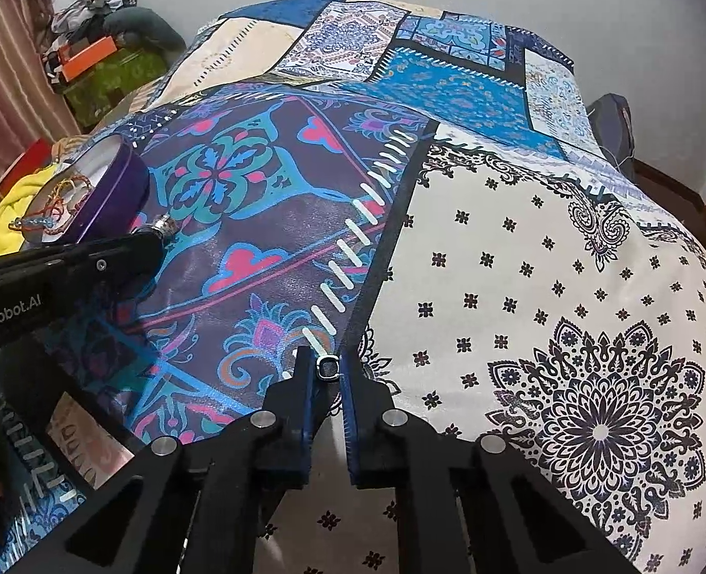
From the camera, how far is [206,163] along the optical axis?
6.50 inches

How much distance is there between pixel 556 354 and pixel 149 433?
171 millimetres

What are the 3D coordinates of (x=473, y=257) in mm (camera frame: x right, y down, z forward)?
(53, -13, 133)

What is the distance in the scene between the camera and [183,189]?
0.161 meters

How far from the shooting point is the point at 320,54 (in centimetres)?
40.3

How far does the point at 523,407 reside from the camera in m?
0.102

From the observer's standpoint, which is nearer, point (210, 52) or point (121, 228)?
point (121, 228)

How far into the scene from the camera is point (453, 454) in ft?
0.218

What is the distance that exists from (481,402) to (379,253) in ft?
0.245

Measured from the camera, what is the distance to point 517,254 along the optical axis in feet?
0.431

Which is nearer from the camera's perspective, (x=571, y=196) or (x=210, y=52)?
(x=571, y=196)

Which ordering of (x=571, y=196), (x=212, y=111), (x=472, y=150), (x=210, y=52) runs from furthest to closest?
(x=210, y=52) → (x=212, y=111) → (x=472, y=150) → (x=571, y=196)

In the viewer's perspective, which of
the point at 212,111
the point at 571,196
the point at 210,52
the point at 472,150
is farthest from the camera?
the point at 210,52

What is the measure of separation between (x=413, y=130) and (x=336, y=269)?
108mm

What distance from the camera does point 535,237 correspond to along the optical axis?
0.436ft

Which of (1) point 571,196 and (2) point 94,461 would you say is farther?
(1) point 571,196

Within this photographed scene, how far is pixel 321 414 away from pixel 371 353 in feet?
0.104

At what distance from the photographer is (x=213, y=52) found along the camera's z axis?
0.405 m

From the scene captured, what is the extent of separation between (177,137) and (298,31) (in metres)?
0.441

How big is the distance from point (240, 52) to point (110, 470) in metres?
0.594

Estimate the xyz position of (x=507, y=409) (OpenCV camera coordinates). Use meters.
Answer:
(0.060, 0.046, 0.105)

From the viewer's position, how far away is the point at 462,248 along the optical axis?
134 mm

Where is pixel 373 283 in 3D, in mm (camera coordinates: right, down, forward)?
(9, -1, 132)
